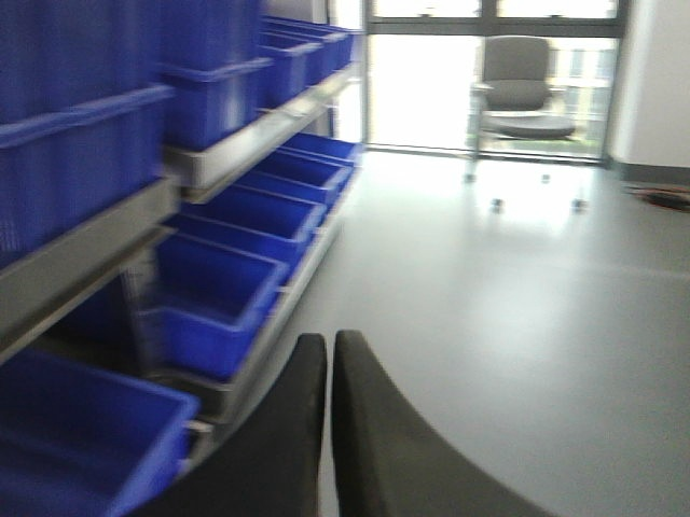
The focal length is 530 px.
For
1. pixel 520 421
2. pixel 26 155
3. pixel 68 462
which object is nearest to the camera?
pixel 26 155

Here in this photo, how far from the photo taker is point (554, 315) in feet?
6.393

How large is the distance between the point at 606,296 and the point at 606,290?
55 millimetres

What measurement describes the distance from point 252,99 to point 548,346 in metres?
1.240

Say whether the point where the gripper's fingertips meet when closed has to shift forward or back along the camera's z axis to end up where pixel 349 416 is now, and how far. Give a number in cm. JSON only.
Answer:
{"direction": "back", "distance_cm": 3.3}

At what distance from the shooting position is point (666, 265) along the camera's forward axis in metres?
2.304

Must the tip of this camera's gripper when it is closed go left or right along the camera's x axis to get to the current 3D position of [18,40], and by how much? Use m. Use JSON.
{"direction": "left", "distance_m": 0.335}

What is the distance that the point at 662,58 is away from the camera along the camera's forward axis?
10.312 ft

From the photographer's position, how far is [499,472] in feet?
4.256

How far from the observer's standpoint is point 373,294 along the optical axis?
2.093 meters

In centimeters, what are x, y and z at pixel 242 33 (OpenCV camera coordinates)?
(-18.9, -41.3, 110.1)

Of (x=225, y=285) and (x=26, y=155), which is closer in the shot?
(x=26, y=155)

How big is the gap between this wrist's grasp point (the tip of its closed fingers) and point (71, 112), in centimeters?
63.5

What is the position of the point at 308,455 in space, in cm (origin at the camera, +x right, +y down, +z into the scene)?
(-0.3, 2.9, 7.2)

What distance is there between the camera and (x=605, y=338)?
1813mm

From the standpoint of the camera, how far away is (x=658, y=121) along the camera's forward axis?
128.85 inches

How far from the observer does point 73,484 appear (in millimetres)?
977

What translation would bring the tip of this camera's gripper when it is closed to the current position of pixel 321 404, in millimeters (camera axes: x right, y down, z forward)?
(-2, -2, -32)

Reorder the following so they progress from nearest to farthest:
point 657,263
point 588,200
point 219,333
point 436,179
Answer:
point 219,333 → point 657,263 → point 588,200 → point 436,179

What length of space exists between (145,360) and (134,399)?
0.554ft

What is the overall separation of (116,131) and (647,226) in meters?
2.703

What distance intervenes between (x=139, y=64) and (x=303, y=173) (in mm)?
1658

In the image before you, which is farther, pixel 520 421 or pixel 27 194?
pixel 520 421

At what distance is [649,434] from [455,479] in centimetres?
164.0

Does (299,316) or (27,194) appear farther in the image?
(299,316)

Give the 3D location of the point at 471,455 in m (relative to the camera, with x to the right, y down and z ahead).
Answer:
(0.344, 0.551, 1.349)

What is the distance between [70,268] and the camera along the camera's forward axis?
2.290 feet
